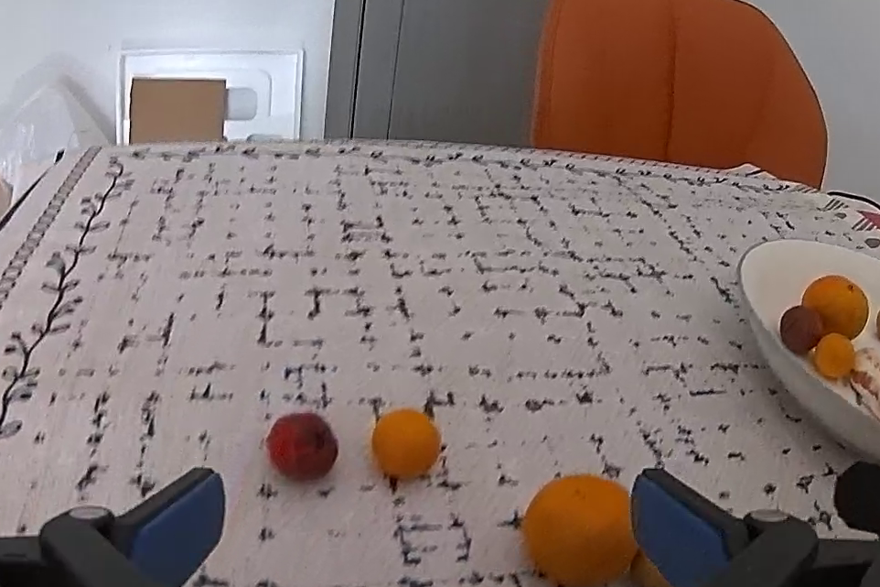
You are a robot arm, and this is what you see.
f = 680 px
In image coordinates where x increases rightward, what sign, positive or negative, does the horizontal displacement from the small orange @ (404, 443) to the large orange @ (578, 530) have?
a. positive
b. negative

a.

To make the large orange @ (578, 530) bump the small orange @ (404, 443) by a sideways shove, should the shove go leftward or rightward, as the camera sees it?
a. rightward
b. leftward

b.

